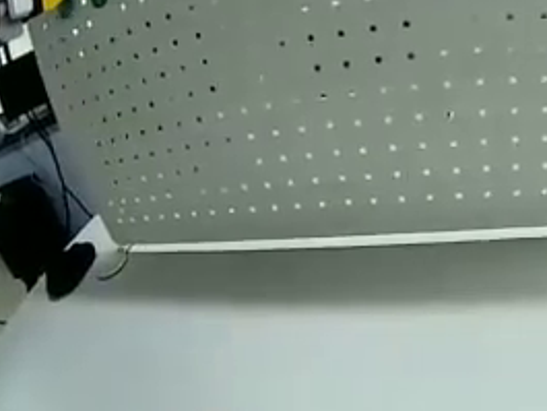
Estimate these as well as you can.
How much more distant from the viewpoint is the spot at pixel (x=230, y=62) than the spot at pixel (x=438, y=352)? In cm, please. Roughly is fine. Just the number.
8

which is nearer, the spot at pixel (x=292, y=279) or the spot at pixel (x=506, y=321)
spot at pixel (x=506, y=321)

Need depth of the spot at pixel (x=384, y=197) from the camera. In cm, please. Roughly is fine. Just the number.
39

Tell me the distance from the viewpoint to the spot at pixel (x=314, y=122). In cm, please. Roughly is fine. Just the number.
37

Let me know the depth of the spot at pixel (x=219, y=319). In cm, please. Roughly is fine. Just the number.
40

